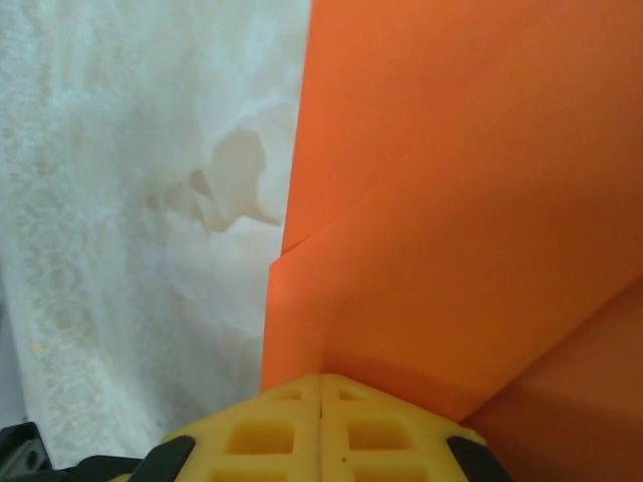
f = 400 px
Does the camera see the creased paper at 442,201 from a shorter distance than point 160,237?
yes
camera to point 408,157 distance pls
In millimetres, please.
71 millimetres
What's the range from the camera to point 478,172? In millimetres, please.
63 millimetres
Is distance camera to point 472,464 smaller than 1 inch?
no
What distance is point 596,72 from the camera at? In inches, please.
2.0 inches
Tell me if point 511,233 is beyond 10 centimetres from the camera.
no
